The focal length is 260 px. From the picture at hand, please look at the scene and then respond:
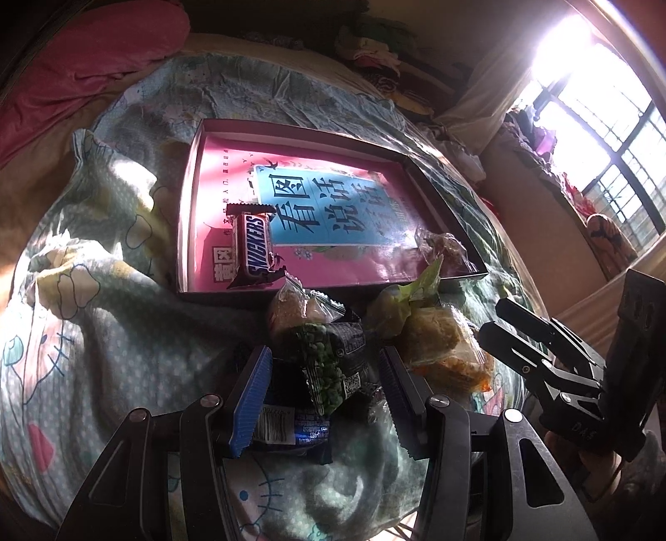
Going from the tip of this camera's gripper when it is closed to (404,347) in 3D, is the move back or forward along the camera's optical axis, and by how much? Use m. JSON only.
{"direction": "forward", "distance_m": 0.056}

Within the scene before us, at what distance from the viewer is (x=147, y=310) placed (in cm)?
12.3

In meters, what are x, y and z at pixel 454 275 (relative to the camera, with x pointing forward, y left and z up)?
(0.248, -0.134, 0.010)

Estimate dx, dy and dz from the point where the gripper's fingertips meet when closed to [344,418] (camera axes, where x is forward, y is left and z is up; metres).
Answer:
(0.021, -0.011, -0.052)

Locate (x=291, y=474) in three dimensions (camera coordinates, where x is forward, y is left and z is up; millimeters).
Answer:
(122, 22, -112)

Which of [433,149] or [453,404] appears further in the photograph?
[433,149]

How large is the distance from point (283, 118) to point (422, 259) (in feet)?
0.990

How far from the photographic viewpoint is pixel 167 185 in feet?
0.591

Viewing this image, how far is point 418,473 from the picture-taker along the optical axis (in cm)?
15.4

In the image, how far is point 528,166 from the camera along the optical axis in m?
1.152

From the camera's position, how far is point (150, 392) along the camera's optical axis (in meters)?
0.104

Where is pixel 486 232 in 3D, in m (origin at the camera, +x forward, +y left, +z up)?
(0.378, -0.276, 0.091)

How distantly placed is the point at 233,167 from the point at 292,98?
328mm

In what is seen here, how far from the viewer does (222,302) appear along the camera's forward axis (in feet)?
0.443

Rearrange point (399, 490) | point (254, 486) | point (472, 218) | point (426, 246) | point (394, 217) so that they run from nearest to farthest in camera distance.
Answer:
point (254, 486) < point (399, 490) < point (426, 246) < point (394, 217) < point (472, 218)

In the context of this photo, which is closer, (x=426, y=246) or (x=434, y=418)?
(x=434, y=418)

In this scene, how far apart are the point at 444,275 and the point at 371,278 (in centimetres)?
9.0

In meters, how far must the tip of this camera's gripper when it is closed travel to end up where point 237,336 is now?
0.055

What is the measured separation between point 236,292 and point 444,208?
11.31 inches

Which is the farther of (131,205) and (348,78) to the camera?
(348,78)

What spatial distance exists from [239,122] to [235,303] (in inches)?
8.84

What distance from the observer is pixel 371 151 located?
0.329 m

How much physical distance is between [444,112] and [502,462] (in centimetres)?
201.8

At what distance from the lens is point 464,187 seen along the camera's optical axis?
447mm

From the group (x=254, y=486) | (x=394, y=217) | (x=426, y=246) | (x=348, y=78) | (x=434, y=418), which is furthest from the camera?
(x=348, y=78)

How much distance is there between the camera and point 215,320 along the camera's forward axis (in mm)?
136

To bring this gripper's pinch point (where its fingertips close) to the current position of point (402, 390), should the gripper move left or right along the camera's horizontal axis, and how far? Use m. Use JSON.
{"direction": "right", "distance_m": 0.027}
